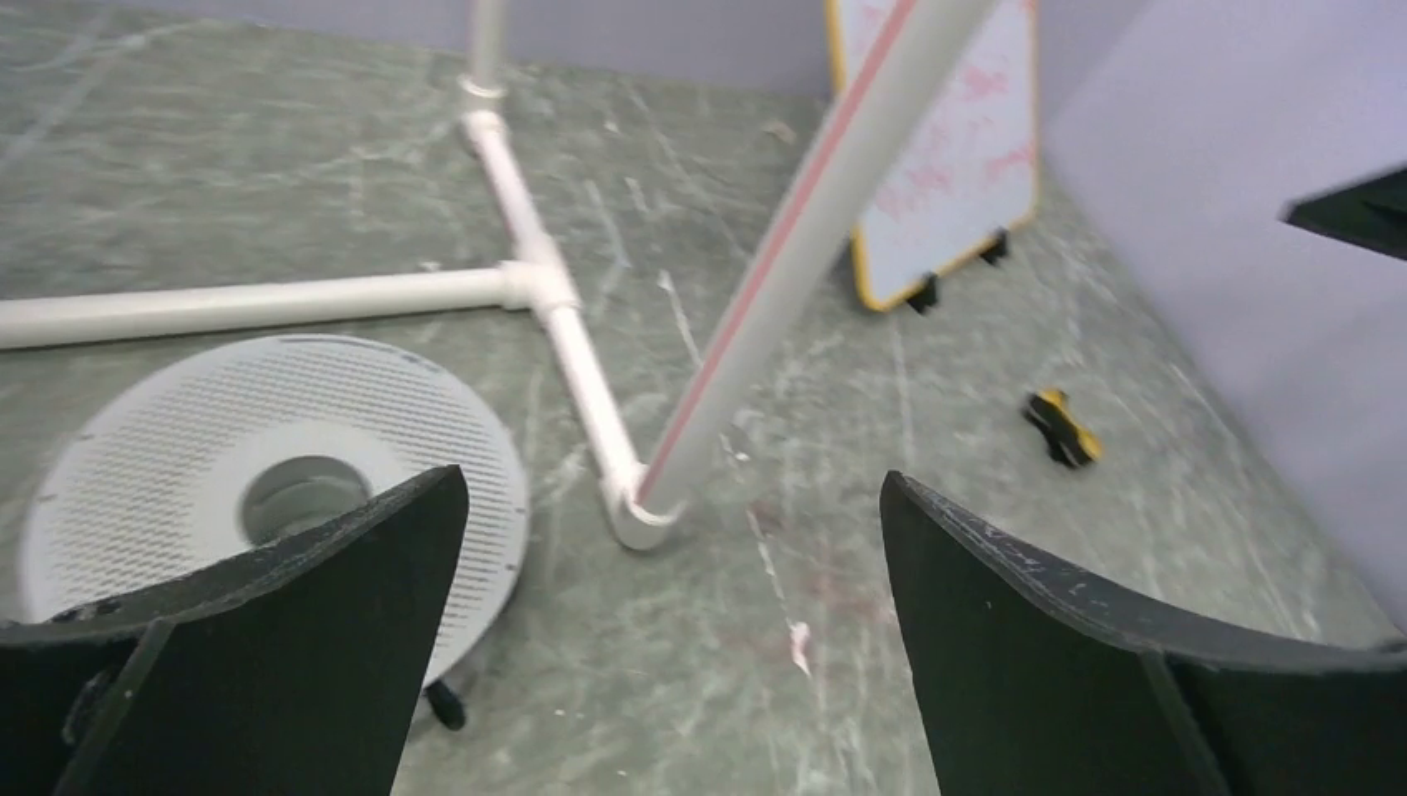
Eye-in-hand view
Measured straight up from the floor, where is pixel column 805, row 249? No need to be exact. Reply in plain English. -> It's 0.24 meters up.
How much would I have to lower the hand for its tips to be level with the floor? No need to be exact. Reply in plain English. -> The drop is 0.28 meters.
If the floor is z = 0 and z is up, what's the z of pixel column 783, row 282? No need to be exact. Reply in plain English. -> Its height is 0.23 meters.
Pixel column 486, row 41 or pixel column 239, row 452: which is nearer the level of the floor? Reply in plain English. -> It's pixel column 239, row 452.
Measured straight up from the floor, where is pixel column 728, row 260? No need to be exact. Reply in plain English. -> It's 0.00 meters up.
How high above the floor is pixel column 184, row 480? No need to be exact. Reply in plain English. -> Its height is 0.06 meters.
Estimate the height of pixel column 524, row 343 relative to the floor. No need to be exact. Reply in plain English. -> Its height is 0.00 meters.
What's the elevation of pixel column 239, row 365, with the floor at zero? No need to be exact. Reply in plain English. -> Its height is 0.07 meters.
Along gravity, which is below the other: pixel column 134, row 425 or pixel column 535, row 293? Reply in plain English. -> Pixel column 535, row 293 is lower.
